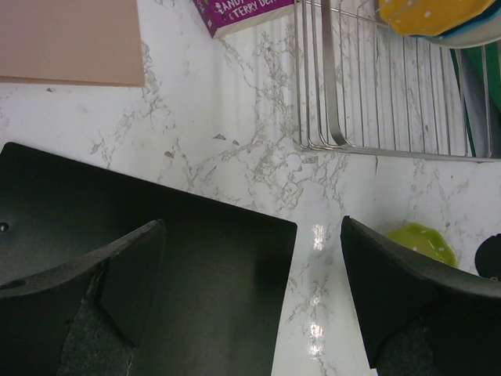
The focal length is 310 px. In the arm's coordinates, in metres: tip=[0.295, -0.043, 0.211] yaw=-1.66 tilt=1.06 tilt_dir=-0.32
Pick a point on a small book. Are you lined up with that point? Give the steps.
Small book: pixel (225, 17)
Spot straight below the gripper: (182, 229)
Error right in the image ≈ 0.035 m
Error up in the image ≈ 0.239 m
Image right, in the arm's axes = (cos(yaw), sin(yaw)) = (cos(-1.66), sin(-1.66)) = (-0.089, -0.996)
Image up, in the arm's axes = (-sin(yaw), cos(yaw)) = (0.996, -0.089)
Move = error right × image right + error up × image up = 0.035 × (-0.089, -0.996) + 0.239 × (0.996, -0.089) = (0.235, -0.056) m
Target = tip + move = (0.295, -0.043) + (0.235, -0.056) = (0.530, -0.099) m
Length of the move = √(0.235² + (-0.056)²) = 0.242 m
Lined up (within 0.02 m)? 0.242 ≥ 0.02, so no
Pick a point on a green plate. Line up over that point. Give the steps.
Green plate: pixel (423, 239)
Spot straight below the gripper: (182, 229)
Error right in the image ≈ 0.330 m
Error up in the image ≈ -0.015 m
Image right, in the arm's axes = (cos(yaw), sin(yaw)) = (cos(-1.66), sin(-1.66)) = (-0.089, -0.996)
Image up, in the arm's axes = (-sin(yaw), cos(yaw)) = (0.996, -0.089)
Move = error right × image right + error up × image up = 0.330 × (-0.089, -0.996) + (-0.015) × (0.996, -0.089) = (-0.044, -0.327) m
Target = tip + move = (0.295, -0.043) + (-0.044, -0.327) = (0.251, -0.370) m
Length of the move = √((-0.044)² + (-0.327)²) = 0.330 m
Lined up already (within 0.02 m)? 0.330 ≥ 0.02, so no
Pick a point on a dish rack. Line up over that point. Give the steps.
Dish rack: pixel (380, 93)
Spot straight below the gripper: (182, 229)
Error right in the image ≈ 0.293 m
Error up in the image ≈ 0.207 m
Image right, in the arm's axes = (cos(yaw), sin(yaw)) = (cos(-1.66), sin(-1.66)) = (-0.089, -0.996)
Image up, in the arm's axes = (-sin(yaw), cos(yaw)) = (0.996, -0.089)
Move = error right × image right + error up × image up = 0.293 × (-0.089, -0.996) + 0.207 × (0.996, -0.089) = (0.180, -0.310) m
Target = tip + move = (0.295, -0.043) + (0.180, -0.310) = (0.475, -0.353) m
Length of the move = √(0.180² + (-0.310)²) = 0.358 m
Lined up already (within 0.02 m)? 0.358 ≥ 0.02, so no
